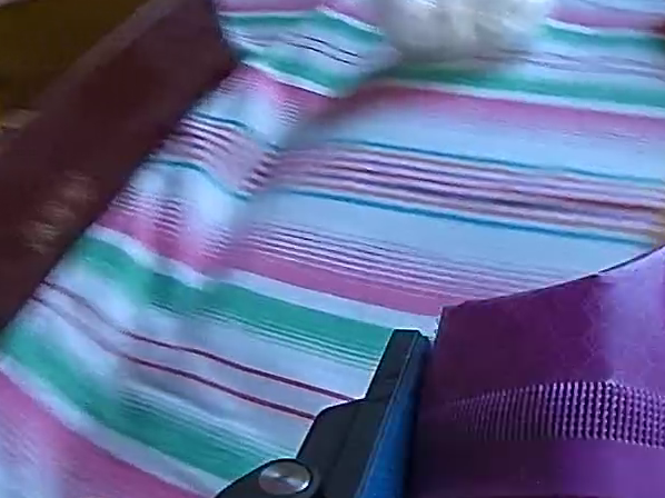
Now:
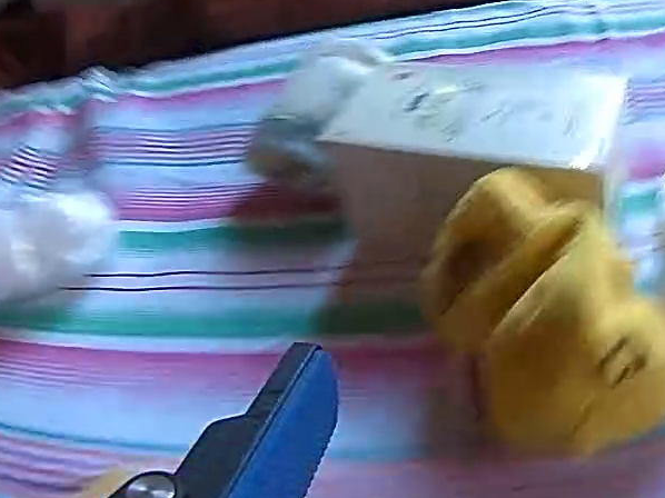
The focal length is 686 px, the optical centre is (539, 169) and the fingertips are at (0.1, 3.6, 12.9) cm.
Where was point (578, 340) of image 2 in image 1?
out of view
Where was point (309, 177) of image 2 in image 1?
out of view
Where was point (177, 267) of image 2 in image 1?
[608, 57]
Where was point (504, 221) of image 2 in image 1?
out of view
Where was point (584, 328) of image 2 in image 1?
out of view
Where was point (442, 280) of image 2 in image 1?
out of view
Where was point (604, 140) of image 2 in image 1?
out of view
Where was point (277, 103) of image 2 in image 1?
out of view
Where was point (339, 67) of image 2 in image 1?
out of view
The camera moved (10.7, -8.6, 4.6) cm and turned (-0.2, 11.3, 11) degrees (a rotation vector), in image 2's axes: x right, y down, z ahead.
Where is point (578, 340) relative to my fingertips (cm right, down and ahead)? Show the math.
Same point in image 1: out of view, so can't triangulate
Estimated depth ≈ 15.3 cm
Right of the camera = (x - centre x) * depth / focal length = (578 - 539) * 15.3 / 686 = 0.9 cm
Down from the camera = (y - centre y) * depth / focal length = (340 - 169) * 15.3 / 686 = 3.8 cm
From the fingertips = (right, down, depth) - fingertips = (0.9, 3.8, 15.3) - (0.1, 3.6, 12.9) = (0.8, 0.2, 2.4) cm
Would closing now pinch that exact spot? no
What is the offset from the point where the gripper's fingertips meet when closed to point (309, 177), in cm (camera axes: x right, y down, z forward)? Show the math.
Same point in image 1: out of view, so can't triangulate
Estimated depth ≈ 25.5 cm
Right of the camera ≈ -8.9 cm
Down from the camera ≈ 0.3 cm
From the fingertips = (right, down, depth) - fingertips = (-8.9, 0.3, 25.5) - (0.1, 3.6, 12.9) = (-9.0, -3.3, 12.6) cm
Would closing now pinch that exact spot? no
